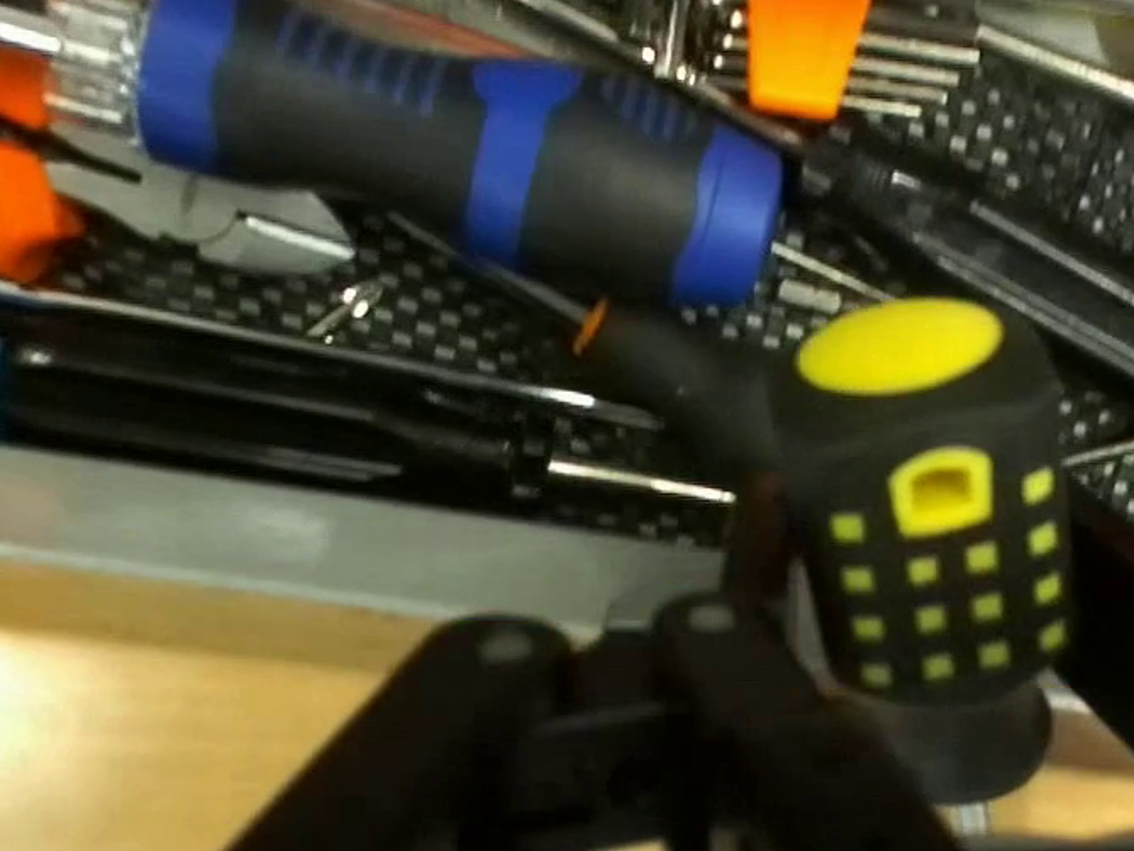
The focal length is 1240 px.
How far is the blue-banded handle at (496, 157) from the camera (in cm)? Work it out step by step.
True span: about 11.2 cm
Edge pixels: (139, 71), (775, 224)
Span in pixels = sqrt((775 - 139)^2 + (224 - 71)^2) = 654 px
Distance from the camera = focal length * true span / span in pixels = 1240 * 11.2 / 654 = 21.2 cm
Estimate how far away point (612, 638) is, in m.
0.121
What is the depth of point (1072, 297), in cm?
24.4
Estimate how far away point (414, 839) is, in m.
0.094
